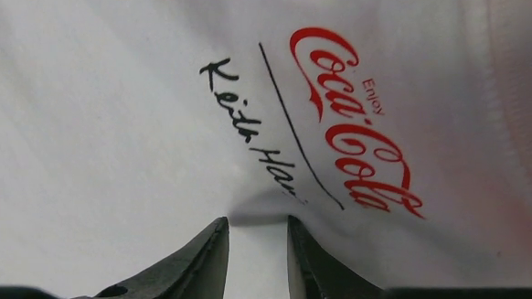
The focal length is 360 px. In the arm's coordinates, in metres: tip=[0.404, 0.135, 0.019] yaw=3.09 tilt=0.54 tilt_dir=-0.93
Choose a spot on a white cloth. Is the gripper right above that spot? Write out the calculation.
White cloth: at (109, 151)
Going straight down, the gripper lands at: (262, 219)
Gap right in the image ≈ -0.076 m
Gap up in the image ≈ 0.021 m
Image right, in the arm's axes = (cos(yaw), sin(yaw)) = (cos(3.09), sin(3.09)) = (-0.999, 0.052)
Image up, in the arm's axes = (-sin(yaw), cos(yaw)) = (-0.052, -0.999)
Move = gap right × image right + gap up × image up = -0.076 × (-0.999, 0.052) + 0.021 × (-0.052, -0.999) = (0.075, -0.025) m
New position = tip + move = (0.404, 0.135) + (0.075, -0.025) = (0.479, 0.110) m
Length of the move = √(0.075² + (-0.025)²) = 0.079 m
Lined up (within 0.02 m)? 0.079 ≥ 0.02, so no
